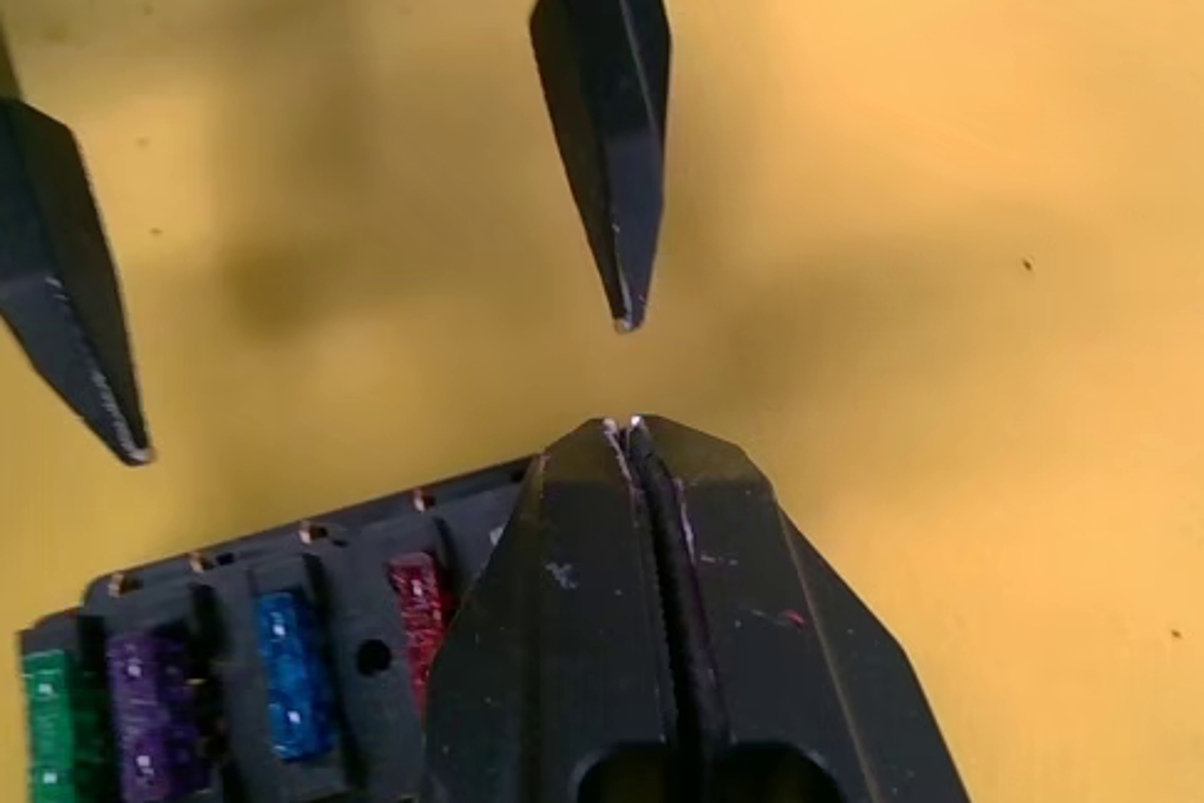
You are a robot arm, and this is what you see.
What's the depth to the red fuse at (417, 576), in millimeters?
133 mm
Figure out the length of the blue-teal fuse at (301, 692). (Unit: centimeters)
2.2 cm
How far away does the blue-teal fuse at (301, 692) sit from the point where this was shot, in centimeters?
12.5 cm
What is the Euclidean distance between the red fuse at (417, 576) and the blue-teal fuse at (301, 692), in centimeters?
2.2 cm
